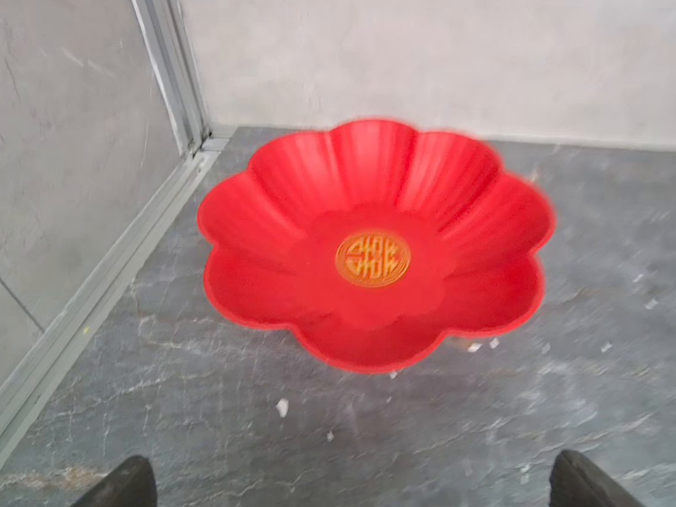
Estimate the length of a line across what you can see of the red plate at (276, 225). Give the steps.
Physical size ≈ 23.9 cm
Opposite edges: (198, 216), (544, 275)
Size in the image = √((544 − 198)² + (275 − 216)²) = 351 px
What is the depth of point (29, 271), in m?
0.331
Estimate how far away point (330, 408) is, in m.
0.246
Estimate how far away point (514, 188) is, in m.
0.314
